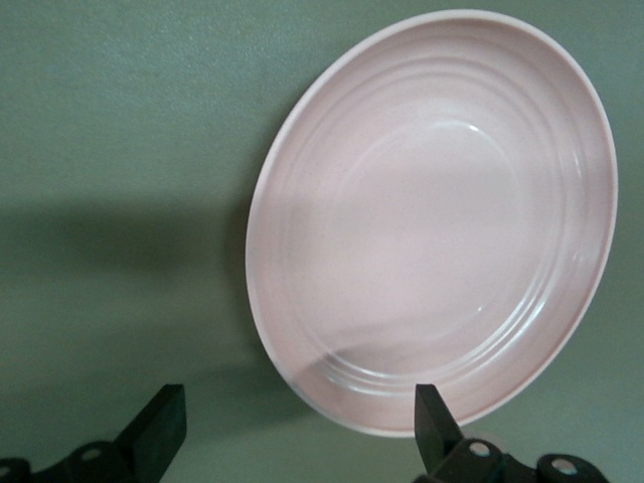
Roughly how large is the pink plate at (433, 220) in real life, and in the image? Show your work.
Physical size ≈ 19.5 cm
Opposite edges: (347, 426), (516, 20)
Size in pixels = √((516 − 347)² + (426 − 20)²) = 440 px
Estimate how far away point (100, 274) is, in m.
0.15
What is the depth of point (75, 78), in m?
0.14
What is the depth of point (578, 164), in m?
0.20
